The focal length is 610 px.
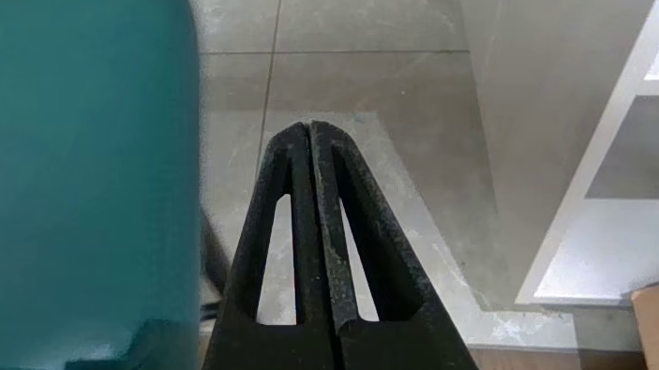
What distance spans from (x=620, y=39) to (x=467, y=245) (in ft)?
1.511

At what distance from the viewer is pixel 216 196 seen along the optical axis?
3.150 feet

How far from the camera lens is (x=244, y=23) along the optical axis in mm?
1251

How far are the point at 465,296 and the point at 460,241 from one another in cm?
9.0

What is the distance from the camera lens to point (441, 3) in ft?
4.137

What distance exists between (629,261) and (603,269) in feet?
0.110

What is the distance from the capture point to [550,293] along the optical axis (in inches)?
29.23

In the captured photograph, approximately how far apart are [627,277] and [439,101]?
1.494 feet

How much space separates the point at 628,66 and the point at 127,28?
0.394 meters

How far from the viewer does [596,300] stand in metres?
0.739

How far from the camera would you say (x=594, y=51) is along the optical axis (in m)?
0.560

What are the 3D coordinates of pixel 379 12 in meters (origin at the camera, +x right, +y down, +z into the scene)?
(0.101, -0.355, 1.251)

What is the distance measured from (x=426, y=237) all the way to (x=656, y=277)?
0.293m

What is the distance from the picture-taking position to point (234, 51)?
3.926ft

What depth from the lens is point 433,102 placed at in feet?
3.601

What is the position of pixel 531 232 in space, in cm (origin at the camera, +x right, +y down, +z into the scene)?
(23.9, 5.7, 75.0)

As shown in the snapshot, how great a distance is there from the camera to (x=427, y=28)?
1216mm

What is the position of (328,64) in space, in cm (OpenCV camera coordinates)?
(-0.3, -23.3, 116.7)
